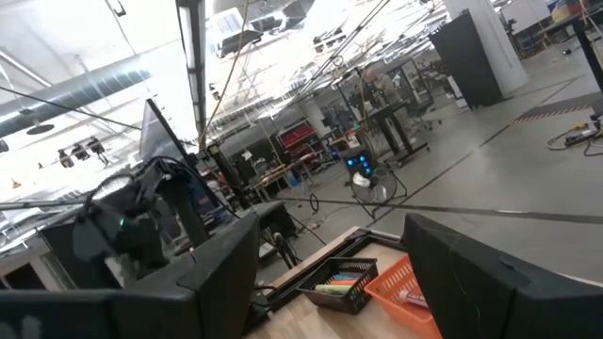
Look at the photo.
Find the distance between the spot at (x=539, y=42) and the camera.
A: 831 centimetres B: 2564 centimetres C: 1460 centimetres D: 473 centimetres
D
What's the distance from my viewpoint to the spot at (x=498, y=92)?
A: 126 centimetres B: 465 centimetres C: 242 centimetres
B
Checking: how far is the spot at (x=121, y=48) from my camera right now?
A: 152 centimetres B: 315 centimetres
B
